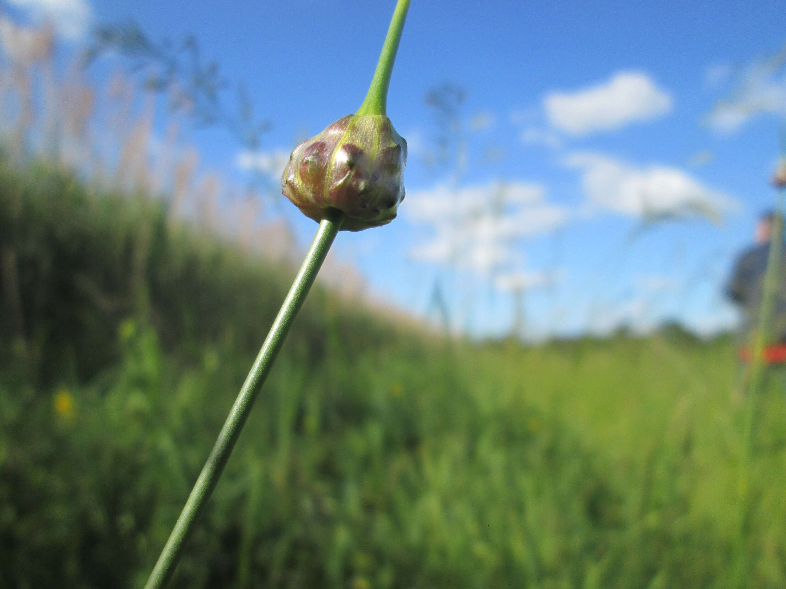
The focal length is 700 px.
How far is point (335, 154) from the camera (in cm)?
7.5
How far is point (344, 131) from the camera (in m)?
0.077
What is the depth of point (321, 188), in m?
0.074
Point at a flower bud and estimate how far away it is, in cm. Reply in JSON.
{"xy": [349, 171], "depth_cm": 7.5}
